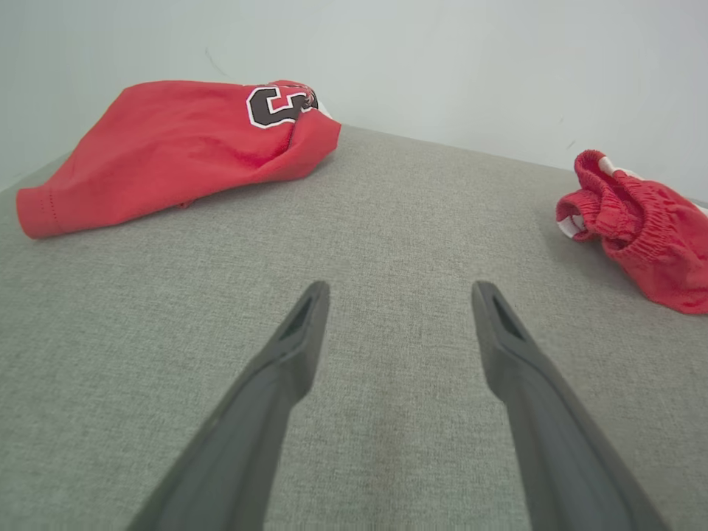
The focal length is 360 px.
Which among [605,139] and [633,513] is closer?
[633,513]

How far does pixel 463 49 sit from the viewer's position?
473mm

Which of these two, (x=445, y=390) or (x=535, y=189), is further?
(x=535, y=189)

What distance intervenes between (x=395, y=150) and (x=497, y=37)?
0.861 ft

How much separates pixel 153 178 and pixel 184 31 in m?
0.39

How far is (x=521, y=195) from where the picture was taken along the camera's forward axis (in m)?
0.32

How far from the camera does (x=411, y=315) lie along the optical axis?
200mm

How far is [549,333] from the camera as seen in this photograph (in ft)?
0.65

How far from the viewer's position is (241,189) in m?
0.27

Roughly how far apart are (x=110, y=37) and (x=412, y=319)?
60.2cm

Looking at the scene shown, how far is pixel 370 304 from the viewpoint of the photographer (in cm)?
20.3

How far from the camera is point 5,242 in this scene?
0.23 m

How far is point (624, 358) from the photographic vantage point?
0.624ft

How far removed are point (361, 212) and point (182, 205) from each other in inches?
4.66

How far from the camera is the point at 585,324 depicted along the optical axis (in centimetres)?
20.4

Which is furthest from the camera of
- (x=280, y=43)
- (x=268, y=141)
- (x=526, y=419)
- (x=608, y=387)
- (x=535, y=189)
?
(x=280, y=43)

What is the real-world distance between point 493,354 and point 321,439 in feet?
0.34

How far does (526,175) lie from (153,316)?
348 mm

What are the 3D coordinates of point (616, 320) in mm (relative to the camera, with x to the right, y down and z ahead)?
(165, 35, 208)

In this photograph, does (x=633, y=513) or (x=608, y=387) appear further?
(x=608, y=387)

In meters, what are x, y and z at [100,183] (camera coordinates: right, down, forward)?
(-0.151, -0.050, 0.229)

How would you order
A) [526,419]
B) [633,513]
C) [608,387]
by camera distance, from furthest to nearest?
[608,387], [526,419], [633,513]

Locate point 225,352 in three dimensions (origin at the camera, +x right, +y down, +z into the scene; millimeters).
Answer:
(-60, 41, 180)
